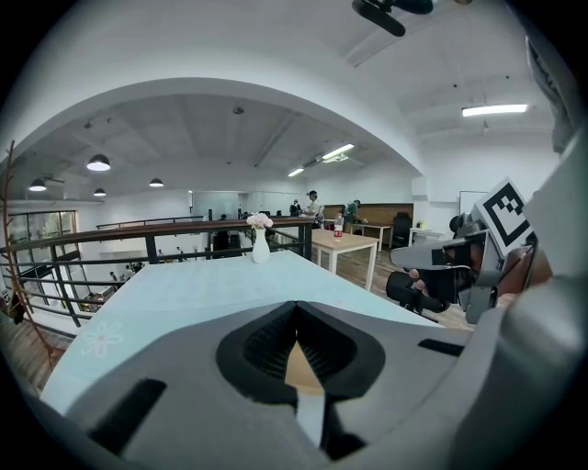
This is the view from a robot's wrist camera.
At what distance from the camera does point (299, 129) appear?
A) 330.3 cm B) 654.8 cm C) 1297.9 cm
A) 330.3 cm
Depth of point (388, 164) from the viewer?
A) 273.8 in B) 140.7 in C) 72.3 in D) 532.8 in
B) 140.7 in
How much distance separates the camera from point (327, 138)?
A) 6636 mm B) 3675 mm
B) 3675 mm
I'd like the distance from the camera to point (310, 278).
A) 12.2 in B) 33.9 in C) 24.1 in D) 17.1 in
C) 24.1 in
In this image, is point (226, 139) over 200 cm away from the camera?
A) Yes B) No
A) Yes
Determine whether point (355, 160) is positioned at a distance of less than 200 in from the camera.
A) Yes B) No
A) Yes
